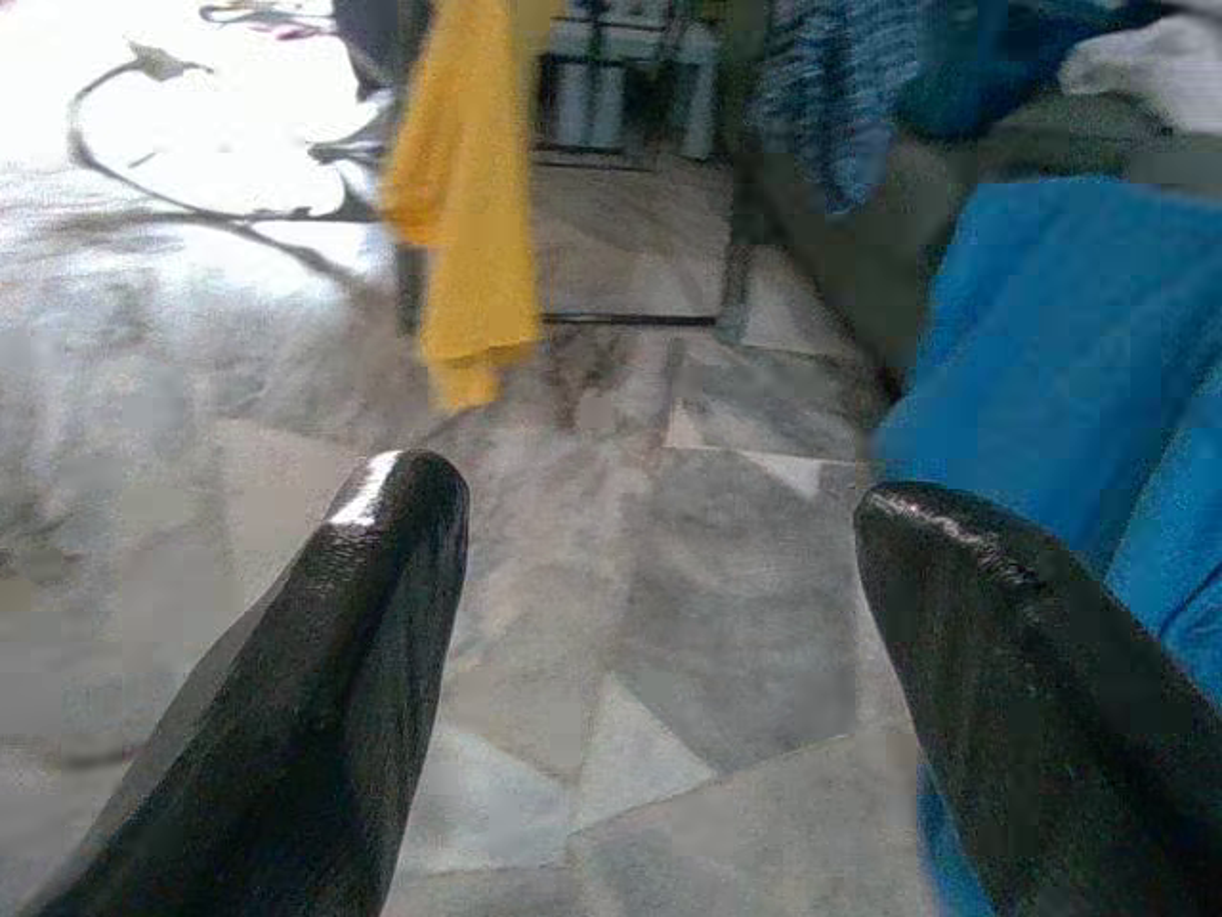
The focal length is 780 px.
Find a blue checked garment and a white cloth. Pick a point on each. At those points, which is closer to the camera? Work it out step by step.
Blue checked garment: pixel (842, 58), depth ~ 70.4 cm
White cloth: pixel (1165, 65), depth ~ 91.0 cm
Depths: 70.4 < 91.0
Answer: blue checked garment
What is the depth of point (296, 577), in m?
0.069
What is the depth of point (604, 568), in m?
0.995
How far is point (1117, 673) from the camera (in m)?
0.062
